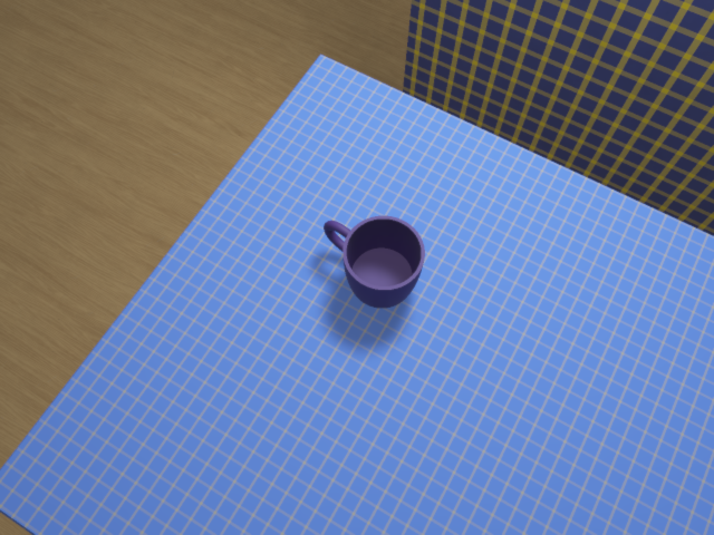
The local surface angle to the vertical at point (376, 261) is 90 degrees.
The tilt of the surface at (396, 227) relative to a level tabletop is 88 degrees.
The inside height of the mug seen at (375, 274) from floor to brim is 58 millimetres.
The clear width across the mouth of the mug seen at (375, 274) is 73 millimetres.
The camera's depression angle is 66 degrees.
